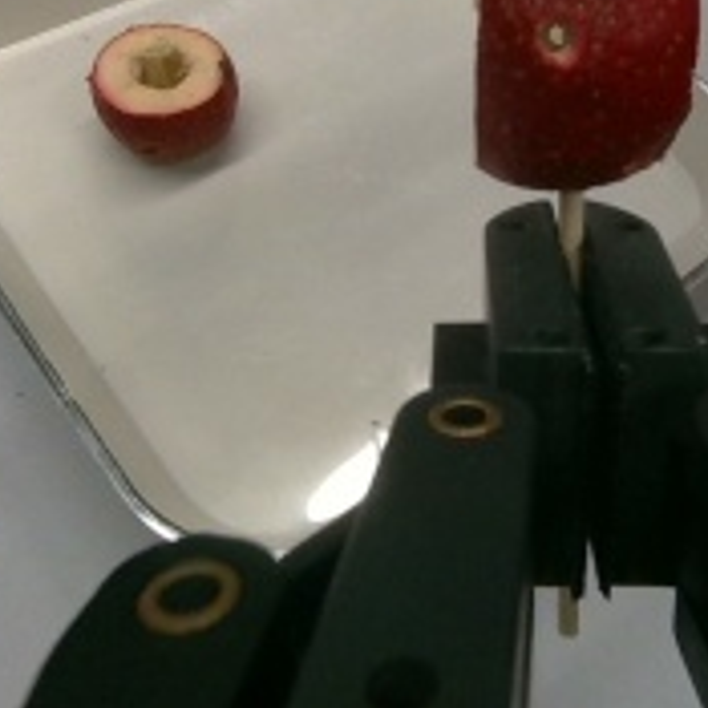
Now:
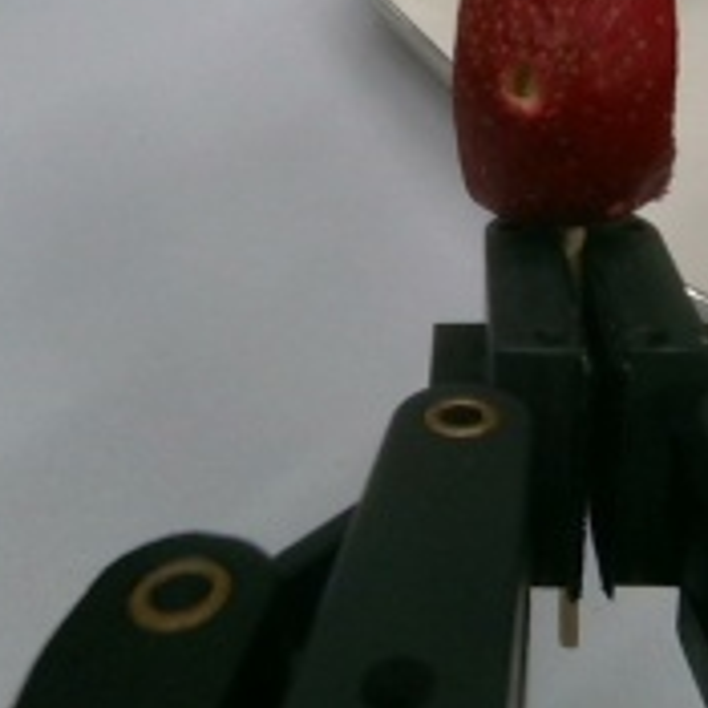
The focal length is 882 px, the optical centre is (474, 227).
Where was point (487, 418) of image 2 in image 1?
on the gripper
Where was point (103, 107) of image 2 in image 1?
out of view
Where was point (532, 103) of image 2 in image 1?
moved
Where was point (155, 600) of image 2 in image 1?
on the gripper
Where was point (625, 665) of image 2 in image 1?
out of view
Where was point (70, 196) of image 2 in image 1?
out of view
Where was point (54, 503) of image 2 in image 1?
out of view
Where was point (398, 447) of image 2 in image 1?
on the gripper
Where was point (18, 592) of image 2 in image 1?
out of view
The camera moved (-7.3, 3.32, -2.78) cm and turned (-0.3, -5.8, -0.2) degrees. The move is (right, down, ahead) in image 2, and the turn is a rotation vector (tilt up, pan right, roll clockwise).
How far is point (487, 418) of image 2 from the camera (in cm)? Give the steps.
Same point in image 1: it moves with the camera, so can't triangulate
Depth by eye ≈ 7.2 cm
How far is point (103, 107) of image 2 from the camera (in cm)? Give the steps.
Same point in image 1: out of view, so can't triangulate
Depth by eye ≈ 20.2 cm
